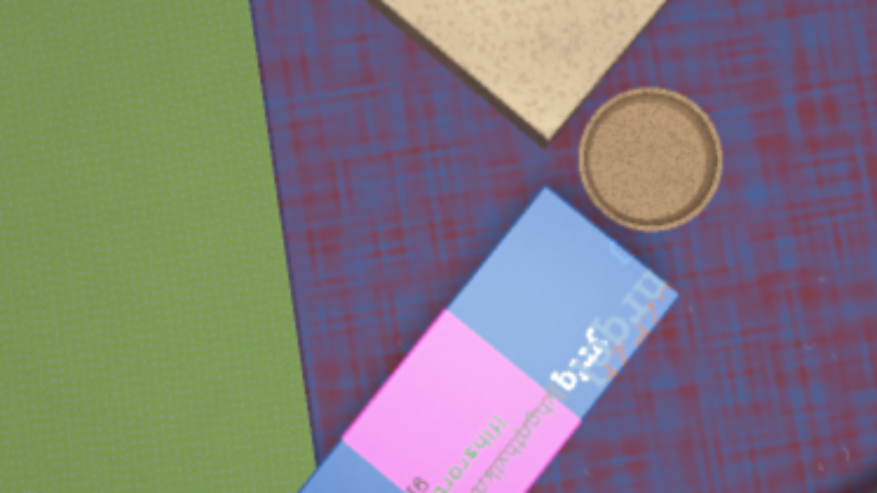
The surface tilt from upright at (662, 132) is 90 degrees.
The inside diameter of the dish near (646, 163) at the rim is 49 millimeters.
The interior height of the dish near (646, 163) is 8 millimeters.
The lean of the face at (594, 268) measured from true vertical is 90 degrees.
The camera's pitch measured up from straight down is 3 degrees.
